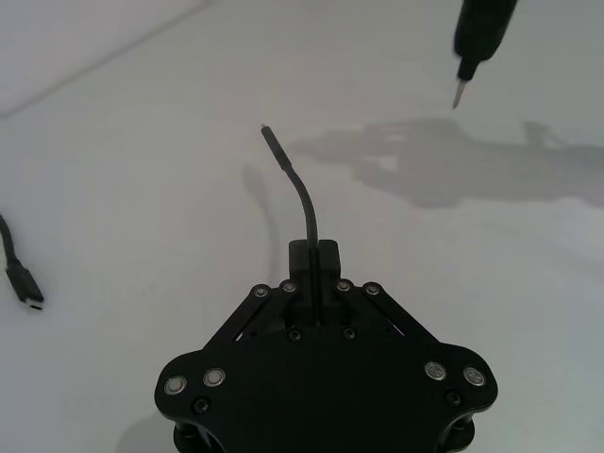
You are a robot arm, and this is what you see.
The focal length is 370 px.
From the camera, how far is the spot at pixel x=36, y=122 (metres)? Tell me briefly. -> Measured from the camera, the spot at pixel x=36, y=122 is 0.34 metres away.
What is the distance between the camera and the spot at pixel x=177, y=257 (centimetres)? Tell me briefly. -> The depth of the spot at pixel x=177, y=257 is 23 centimetres.
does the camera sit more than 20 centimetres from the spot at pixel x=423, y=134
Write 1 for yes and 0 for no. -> 1
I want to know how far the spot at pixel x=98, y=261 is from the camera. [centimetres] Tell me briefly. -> The estimated depth of the spot at pixel x=98, y=261 from the camera is 23 centimetres.
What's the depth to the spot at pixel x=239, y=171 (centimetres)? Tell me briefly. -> The estimated depth of the spot at pixel x=239, y=171 from the camera is 28 centimetres.
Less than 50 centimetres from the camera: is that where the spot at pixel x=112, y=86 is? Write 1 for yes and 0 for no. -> 1
